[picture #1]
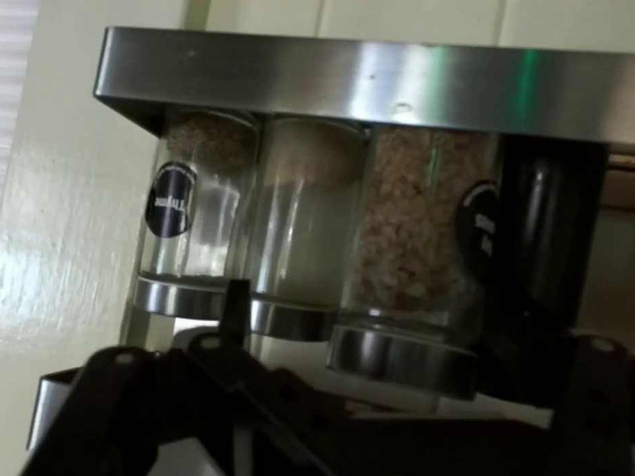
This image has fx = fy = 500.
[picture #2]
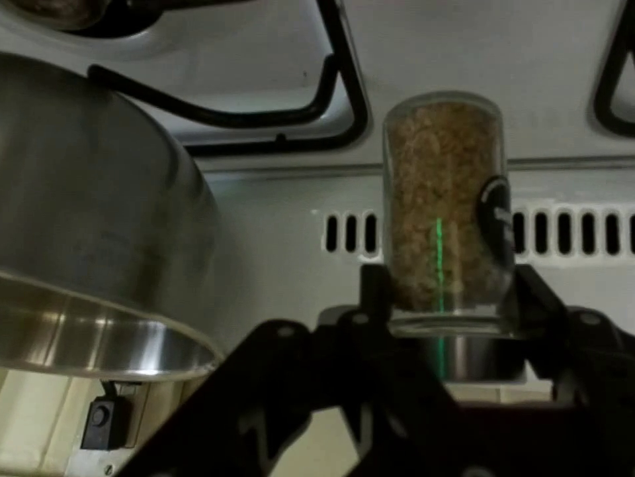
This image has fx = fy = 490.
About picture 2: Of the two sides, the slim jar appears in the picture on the right.
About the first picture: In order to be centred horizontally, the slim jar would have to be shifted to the right.
